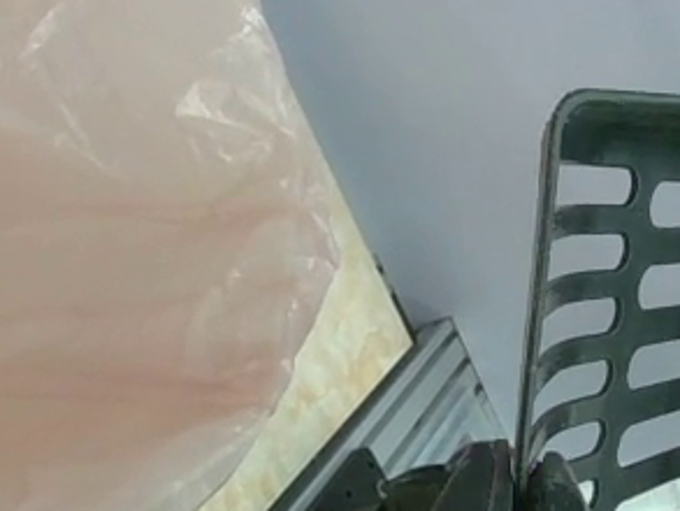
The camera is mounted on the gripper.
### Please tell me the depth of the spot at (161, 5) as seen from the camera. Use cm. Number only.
29.1

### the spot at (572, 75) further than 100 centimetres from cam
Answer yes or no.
No.

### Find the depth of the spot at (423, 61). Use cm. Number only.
86.6

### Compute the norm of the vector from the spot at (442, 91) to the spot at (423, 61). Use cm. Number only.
2.9

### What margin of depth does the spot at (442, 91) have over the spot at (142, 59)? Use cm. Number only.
57.9

